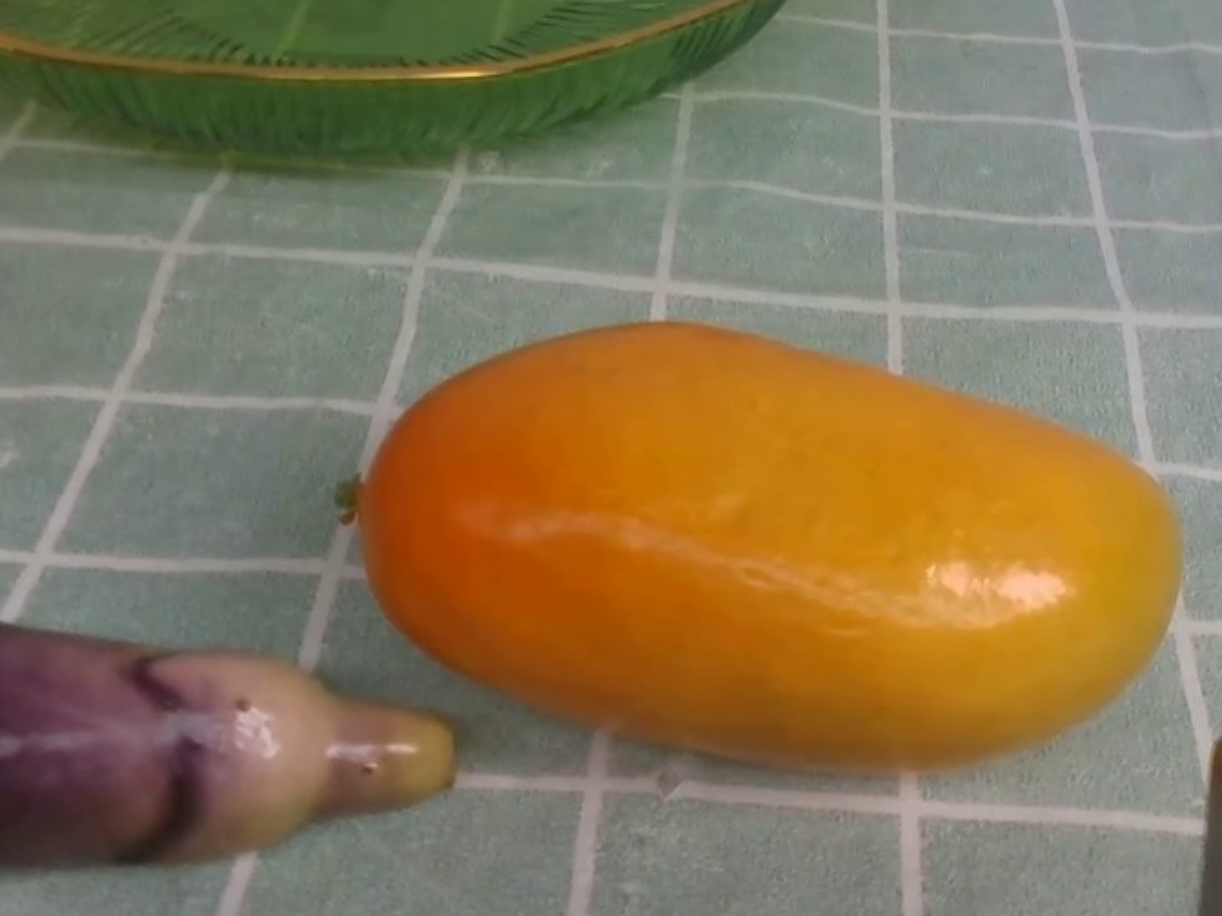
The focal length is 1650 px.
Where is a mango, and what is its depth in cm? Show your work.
Pixel: (784, 563)
Edges: (377, 450), (1150, 660)
Apparent size = √((1150 − 377)² + (660 − 450)²) = 801 px
Actual size ≈ 11.2 cm
Distance from the camera = focal length × actual size ÷ apparent size = 1650 × 11.2 ÷ 801 = 23.1 cm
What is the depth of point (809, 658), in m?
0.212
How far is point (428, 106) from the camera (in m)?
0.326
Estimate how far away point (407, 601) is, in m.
0.223
